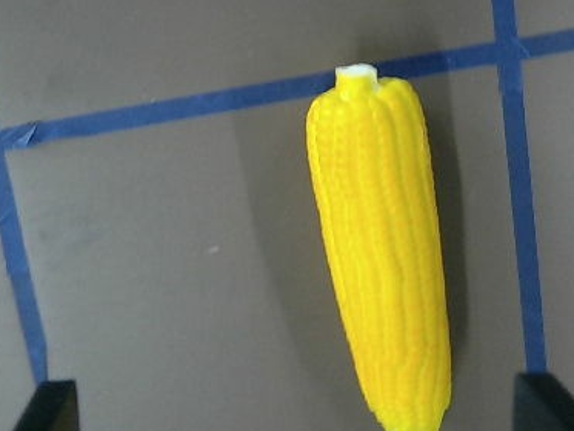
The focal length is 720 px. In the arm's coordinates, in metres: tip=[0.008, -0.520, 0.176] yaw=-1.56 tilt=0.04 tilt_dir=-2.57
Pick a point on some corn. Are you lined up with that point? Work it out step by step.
Corn: at (367, 131)
Going straight down, the gripper lands at: (258, 208)
Error right in the image ≈ 0.040 m
Error up in the image ≈ 0.041 m
Image right, in the arm's axes = (cos(yaw), sin(yaw)) = (cos(-1.56), sin(-1.56)) = (0.011, -1.000)
Image up, in the arm's axes = (-sin(yaw), cos(yaw)) = (1.000, 0.011)
Move = error right × image right + error up × image up = 0.040 × (0.011, -1.000) + 0.041 × (1.000, 0.011) = (0.041, -0.040) m
Target = tip + move = (0.008, -0.520) + (0.041, -0.040) = (0.049, -0.560) m
Distance to move = √(0.041² + (-0.040)²) = 0.057 m
Lined up (within 0.02 m)? 0.057 ≥ 0.02, so no
